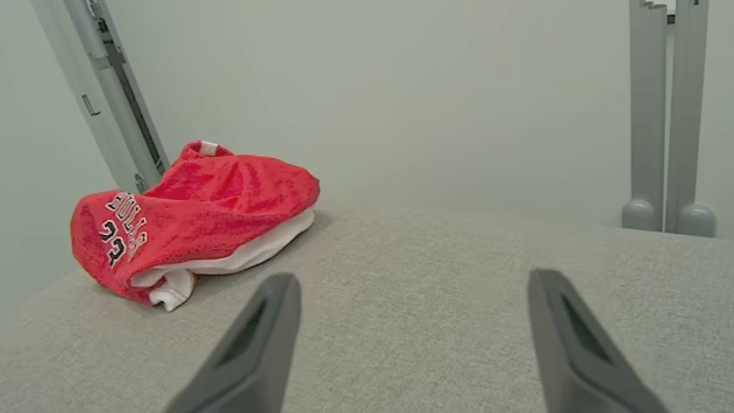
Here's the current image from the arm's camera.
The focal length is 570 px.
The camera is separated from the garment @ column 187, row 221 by 0.44 metres.
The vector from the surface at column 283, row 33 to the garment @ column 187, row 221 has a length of 0.58 metres.
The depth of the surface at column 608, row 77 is 0.68 metres.
